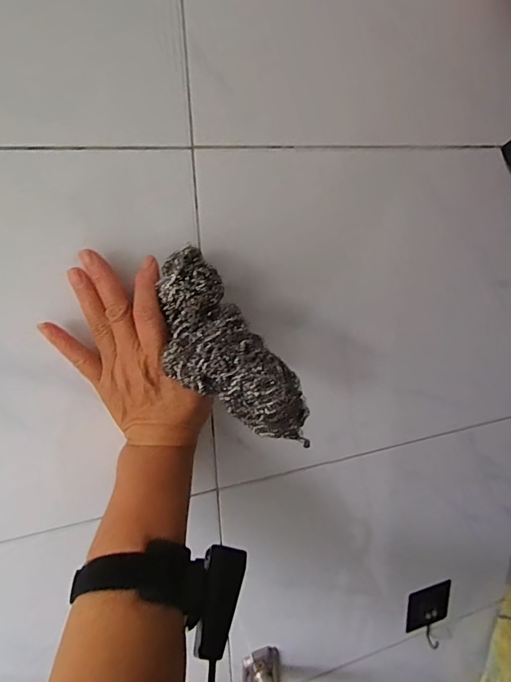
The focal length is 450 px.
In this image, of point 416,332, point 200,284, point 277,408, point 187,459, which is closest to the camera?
point 277,408

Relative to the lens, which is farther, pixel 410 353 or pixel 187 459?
pixel 410 353

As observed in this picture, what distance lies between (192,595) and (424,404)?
0.314m

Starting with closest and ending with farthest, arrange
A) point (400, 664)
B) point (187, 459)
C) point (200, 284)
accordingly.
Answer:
point (200, 284) < point (187, 459) < point (400, 664)

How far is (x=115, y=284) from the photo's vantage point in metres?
0.319

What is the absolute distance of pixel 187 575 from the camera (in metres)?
0.322

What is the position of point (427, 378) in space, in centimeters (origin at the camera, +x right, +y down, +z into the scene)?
(19.0, 4.1, 49.2)

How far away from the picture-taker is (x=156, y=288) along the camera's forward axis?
31.1 centimetres

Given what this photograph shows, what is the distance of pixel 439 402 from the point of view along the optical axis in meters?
0.495

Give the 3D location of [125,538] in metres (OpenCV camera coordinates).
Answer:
(-0.085, 0.129, 0.291)

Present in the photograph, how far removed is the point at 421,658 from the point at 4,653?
1.749 feet

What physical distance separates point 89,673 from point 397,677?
54.3cm

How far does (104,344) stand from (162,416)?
68mm

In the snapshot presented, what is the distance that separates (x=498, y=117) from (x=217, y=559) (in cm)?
43.8

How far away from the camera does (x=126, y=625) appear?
0.846 feet

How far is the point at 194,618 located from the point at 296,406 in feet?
0.542

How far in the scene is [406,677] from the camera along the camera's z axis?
24.26 inches

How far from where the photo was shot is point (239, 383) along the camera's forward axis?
0.924ft

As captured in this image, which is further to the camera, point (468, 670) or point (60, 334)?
point (468, 670)

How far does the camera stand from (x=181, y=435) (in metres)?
0.335

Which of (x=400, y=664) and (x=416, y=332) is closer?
(x=416, y=332)

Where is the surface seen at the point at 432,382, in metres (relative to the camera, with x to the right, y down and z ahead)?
(0.194, 0.045, 0.492)

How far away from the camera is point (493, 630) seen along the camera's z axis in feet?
2.146
